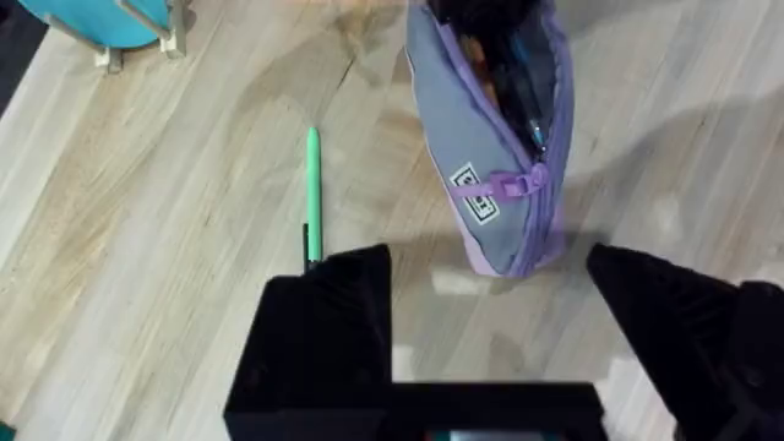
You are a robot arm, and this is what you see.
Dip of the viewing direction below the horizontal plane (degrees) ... 77
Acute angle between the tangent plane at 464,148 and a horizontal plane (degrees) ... 45
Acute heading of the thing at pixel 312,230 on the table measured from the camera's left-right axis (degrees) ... 88
